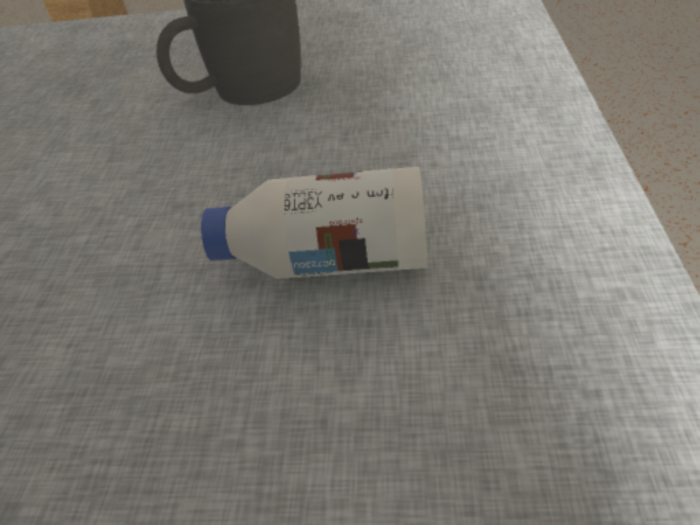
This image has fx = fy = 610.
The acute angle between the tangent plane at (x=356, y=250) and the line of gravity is 6°.
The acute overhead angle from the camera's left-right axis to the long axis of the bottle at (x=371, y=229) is 0°.
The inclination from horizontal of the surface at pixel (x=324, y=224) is 51°.
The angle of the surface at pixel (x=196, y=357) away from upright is 90°.
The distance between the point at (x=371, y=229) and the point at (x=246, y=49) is 24.4 centimeters.
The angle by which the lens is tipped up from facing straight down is 48°.
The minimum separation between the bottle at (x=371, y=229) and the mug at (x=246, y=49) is 17.9 centimeters.
